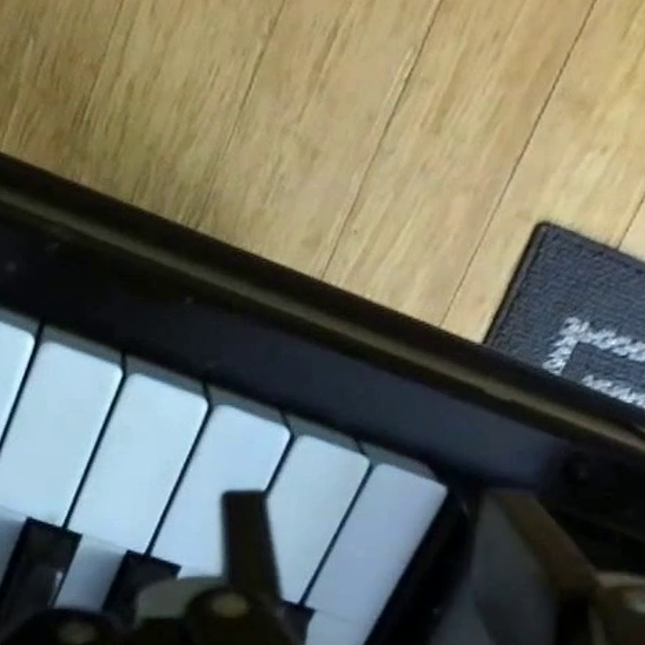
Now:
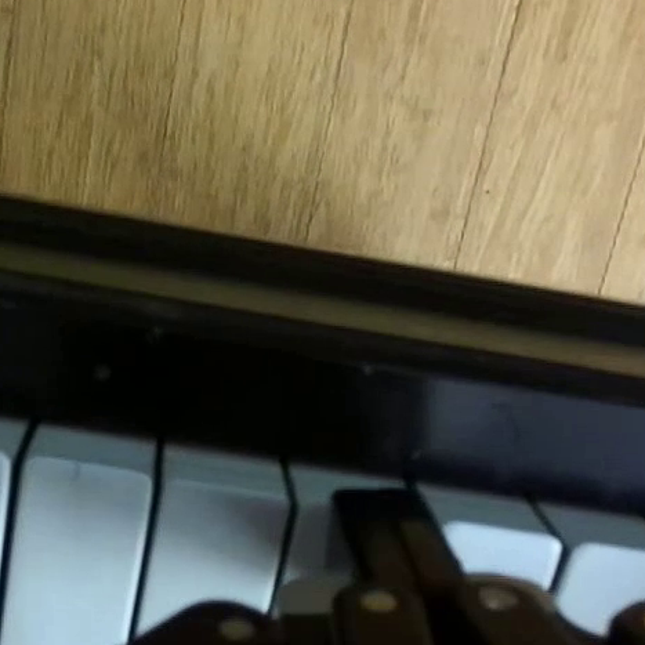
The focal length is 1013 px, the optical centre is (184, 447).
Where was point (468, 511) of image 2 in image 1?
[236, 403]
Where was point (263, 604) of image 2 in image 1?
[92, 439]
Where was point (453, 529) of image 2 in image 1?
[221, 409]
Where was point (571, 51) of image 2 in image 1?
[445, 127]
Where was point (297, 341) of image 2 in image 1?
[146, 271]
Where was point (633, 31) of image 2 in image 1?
[498, 121]
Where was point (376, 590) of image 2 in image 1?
on the gripper
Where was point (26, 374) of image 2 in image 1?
out of view
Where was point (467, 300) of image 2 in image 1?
[272, 278]
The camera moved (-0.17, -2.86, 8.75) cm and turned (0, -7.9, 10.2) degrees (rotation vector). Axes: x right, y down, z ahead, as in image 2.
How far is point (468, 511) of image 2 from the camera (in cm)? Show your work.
Match in image 1: (236, 403)
Lens distortion: small
With the camera's turn undone = (236, 403) rotated by (0, 7.9, -10.2) degrees = (368, 381)
Shift in y = 381 - 511 = -130 px
Pixels from centre = 381 - 447 = -66 px
Depth = (focal length * move down - pixels from centre * move ahead) / shift = (1013 * (-2.86) - (-66) * 8.75) / (-130) = (-2897.18 - (-577.5)) / (-130) = -2319.68 / (-130) = 17.8 cm
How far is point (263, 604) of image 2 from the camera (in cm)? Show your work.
Match in image 1: (92, 439)
Lens distortion: small
With the camera's turn undone = (92, 439) rotated by (0, 7.9, -10.2) degrees = (231, 443)
Shift in y = 443 - 604 = -161 px
Pixels from centre = 443 - 447 = -4 px
Depth = (focal length * move down - pixels from centre * move ahead) / shift = (1013 * (-2.86) - (-4) * 8.75) / (-161) = (-2897.18 - (-35)) / (-161) = -2862.18 / (-161) = 17.8 cm
